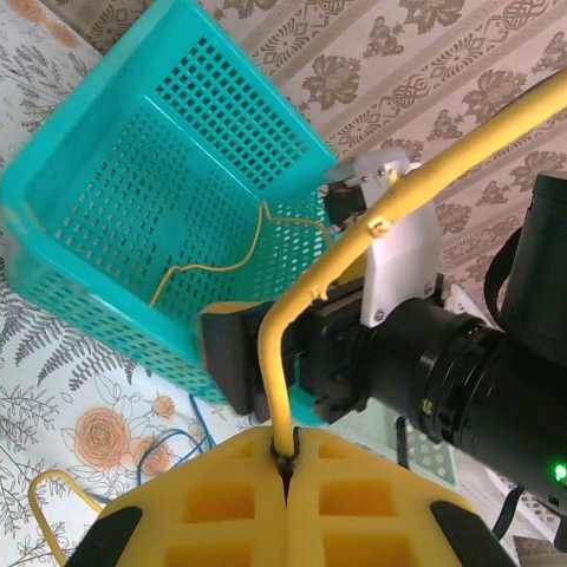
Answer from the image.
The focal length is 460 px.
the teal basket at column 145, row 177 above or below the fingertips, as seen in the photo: above
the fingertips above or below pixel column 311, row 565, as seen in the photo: above
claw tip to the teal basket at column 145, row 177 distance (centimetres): 40.4
